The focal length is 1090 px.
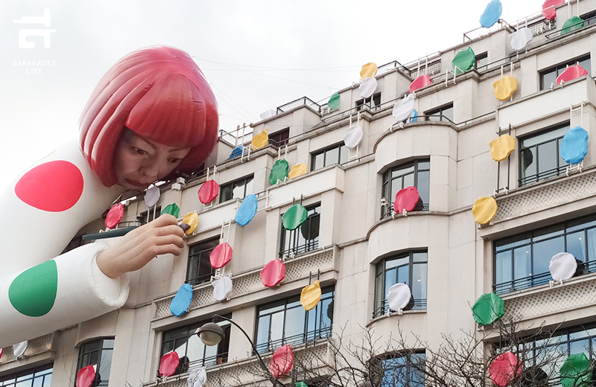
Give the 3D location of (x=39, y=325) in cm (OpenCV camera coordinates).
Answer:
(-850, 436, 3606)

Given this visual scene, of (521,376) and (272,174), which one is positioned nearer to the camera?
(521,376)

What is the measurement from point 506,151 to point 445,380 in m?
6.66

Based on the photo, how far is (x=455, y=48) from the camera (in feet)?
131

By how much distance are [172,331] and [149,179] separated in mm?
5553

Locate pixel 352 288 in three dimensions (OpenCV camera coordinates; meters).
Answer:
(1.57, 2.76, 31.83)

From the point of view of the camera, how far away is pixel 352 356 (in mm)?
30453

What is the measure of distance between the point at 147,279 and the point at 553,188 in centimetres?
1546

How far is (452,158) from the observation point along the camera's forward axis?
31.8 m

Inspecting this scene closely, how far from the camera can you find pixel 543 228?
2870 centimetres

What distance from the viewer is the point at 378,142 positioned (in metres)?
33.3

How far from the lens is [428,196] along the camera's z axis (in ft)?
103

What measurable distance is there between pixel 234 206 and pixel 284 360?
7.44m

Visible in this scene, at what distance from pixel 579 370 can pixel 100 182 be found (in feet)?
63.9

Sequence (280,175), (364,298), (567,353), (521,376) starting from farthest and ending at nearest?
(280,175) > (364,298) > (567,353) > (521,376)

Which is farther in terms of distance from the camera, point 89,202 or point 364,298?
point 89,202

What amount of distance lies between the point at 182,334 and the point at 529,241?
1282 cm

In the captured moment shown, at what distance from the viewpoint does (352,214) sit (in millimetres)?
33656

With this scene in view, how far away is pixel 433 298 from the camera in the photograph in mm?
29234

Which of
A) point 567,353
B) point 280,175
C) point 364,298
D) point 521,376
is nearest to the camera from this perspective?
point 521,376

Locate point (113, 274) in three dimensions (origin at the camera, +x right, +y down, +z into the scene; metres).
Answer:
(-6.02, 2.66, 35.72)

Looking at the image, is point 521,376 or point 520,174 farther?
point 520,174

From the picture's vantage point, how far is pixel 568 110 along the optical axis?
29.5 m
